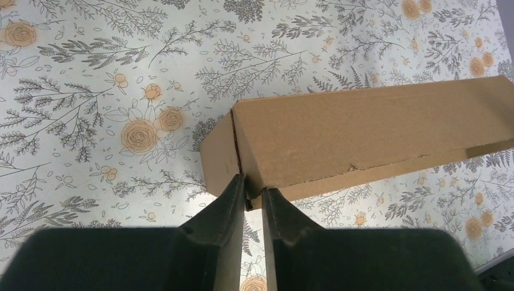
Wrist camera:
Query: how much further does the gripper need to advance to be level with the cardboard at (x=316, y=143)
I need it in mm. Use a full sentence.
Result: The along-axis distance from the fingertips to the cardboard at (x=316, y=143) works out to 18 mm.
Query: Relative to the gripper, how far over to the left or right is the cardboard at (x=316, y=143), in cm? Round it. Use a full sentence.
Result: Measured sideways from the fingers, the position of the cardboard at (x=316, y=143) is 4 cm right.
